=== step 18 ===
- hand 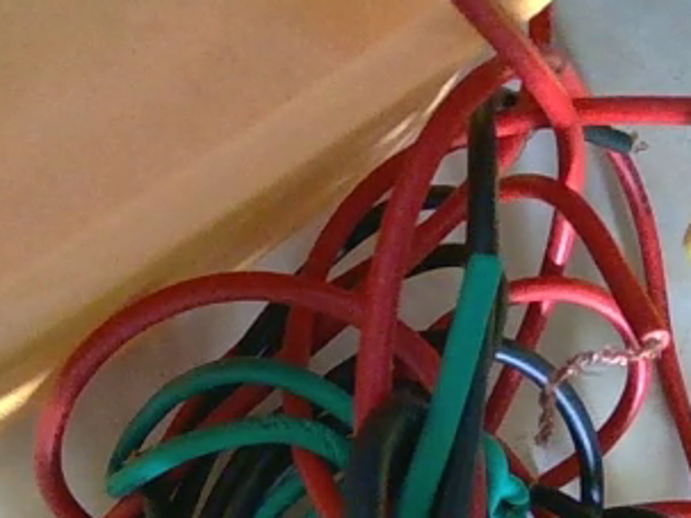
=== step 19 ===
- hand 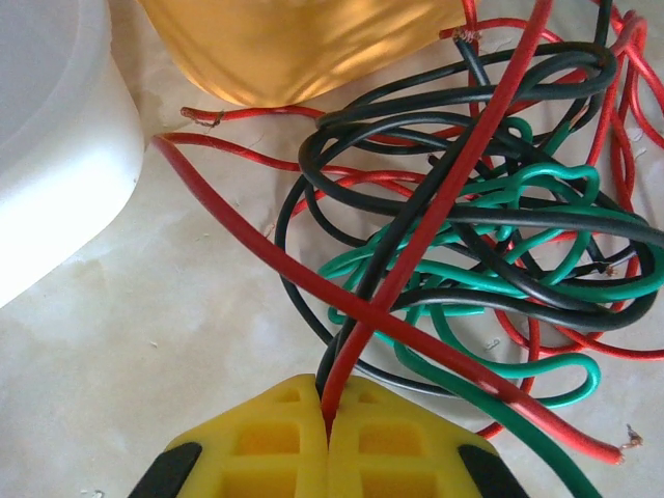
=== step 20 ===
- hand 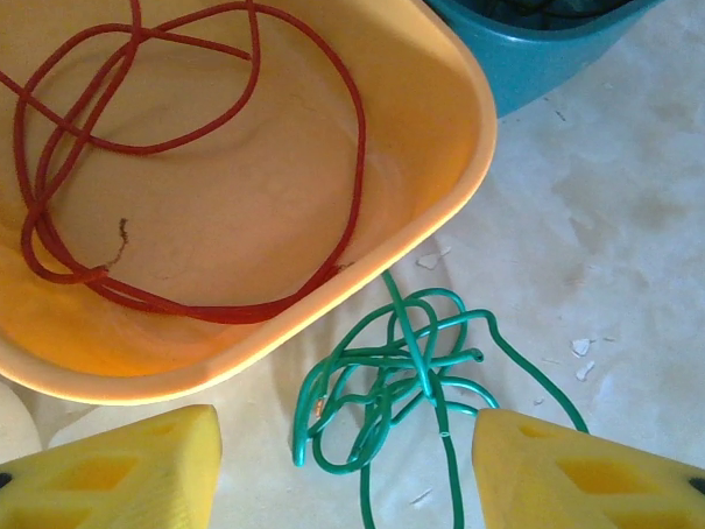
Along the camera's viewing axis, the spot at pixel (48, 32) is 20.2 cm out.
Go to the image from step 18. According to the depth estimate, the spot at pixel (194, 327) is 13.9 cm from the camera.
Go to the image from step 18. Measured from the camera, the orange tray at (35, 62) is 14.7 cm away.
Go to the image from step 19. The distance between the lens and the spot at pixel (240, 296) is 14.3 cm.
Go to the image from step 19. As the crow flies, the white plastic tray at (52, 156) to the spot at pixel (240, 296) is 7.1 cm.
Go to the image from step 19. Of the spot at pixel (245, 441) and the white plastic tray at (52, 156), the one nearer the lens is the spot at pixel (245, 441).
